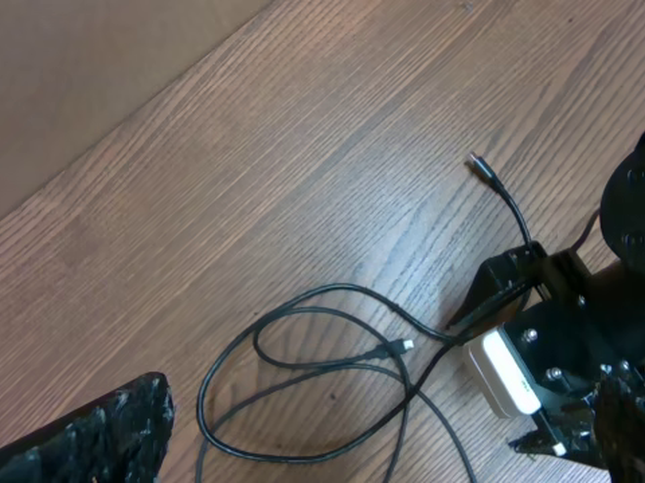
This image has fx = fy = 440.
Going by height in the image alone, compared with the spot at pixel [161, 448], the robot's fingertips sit higher.
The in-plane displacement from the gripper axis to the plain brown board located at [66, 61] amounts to 251 millimeters left and 51 millimeters up.
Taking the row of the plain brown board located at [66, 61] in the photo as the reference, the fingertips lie below it.
